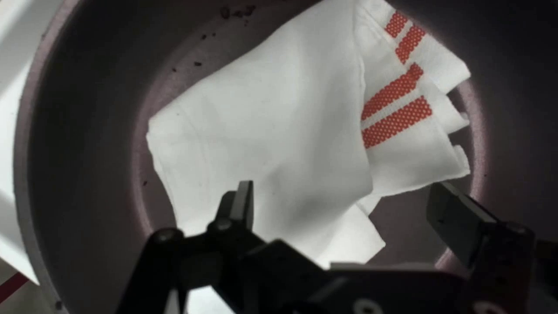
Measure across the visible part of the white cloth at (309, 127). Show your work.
Physical size ≈ 13.3 cm
Edge pixels: (255, 47), (367, 213)
Size in pixels = sqrt((367 - 255)^2 + (213 - 47)^2) = 200 px
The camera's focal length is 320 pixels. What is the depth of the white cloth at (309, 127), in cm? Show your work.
Depth = focal length * physical size / size in pixels = 320 * 13.3 / 200 = 21.3 cm
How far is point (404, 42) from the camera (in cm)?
17.2
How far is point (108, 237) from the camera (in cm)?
21.2
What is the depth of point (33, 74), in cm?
16.4
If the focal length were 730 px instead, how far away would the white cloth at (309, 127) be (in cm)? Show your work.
Depth = focal length * physical size / size in pixels = 730 * 13.3 / 200 = 48.5 cm
